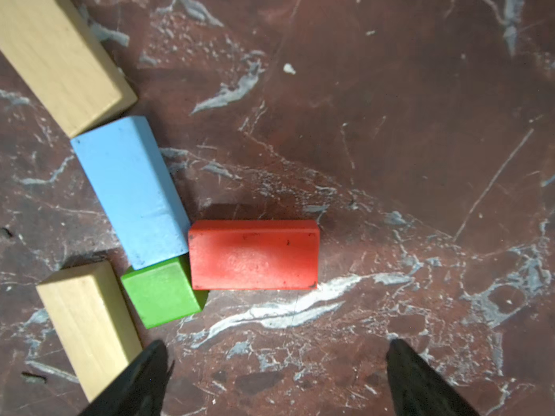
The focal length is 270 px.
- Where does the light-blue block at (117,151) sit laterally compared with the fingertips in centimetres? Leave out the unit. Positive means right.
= -6.8
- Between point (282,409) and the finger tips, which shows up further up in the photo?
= the finger tips
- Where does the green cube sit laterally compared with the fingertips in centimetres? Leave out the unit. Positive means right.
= -5.5
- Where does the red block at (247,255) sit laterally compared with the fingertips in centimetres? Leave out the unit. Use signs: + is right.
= -1.5
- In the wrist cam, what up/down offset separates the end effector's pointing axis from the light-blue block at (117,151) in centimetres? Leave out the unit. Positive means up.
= +5.5
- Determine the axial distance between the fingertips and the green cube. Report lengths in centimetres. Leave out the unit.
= 3.3
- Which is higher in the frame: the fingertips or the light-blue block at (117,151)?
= the light-blue block at (117,151)
